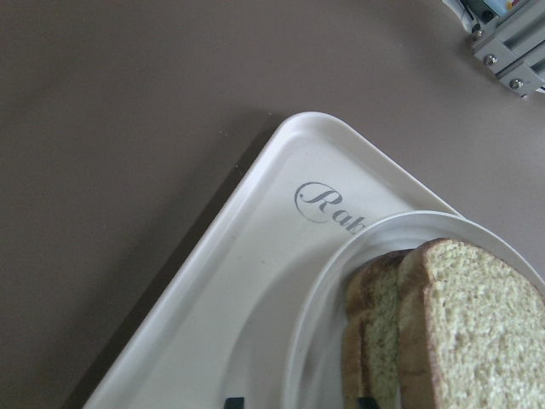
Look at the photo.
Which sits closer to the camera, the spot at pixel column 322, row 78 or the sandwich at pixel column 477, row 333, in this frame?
Of the spot at pixel column 322, row 78 and the sandwich at pixel column 477, row 333, the one in front from the camera's view is the sandwich at pixel column 477, row 333.

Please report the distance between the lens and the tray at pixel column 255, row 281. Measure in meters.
Relative to the camera, the tray at pixel column 255, row 281 sits at a depth of 0.196 m.

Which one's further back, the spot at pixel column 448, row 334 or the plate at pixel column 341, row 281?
Of the spot at pixel column 448, row 334 and the plate at pixel column 341, row 281, the camera is farther from the plate at pixel column 341, row 281.

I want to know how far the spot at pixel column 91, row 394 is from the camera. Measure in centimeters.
The spot at pixel column 91, row 394 has a depth from the camera of 15.5 cm.

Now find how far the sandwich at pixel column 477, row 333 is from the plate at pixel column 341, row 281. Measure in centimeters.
The direct distance between the plate at pixel column 341, row 281 and the sandwich at pixel column 477, row 333 works out to 6.6 cm.

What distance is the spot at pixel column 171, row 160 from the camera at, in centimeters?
The spot at pixel column 171, row 160 is at a depth of 20.2 cm.

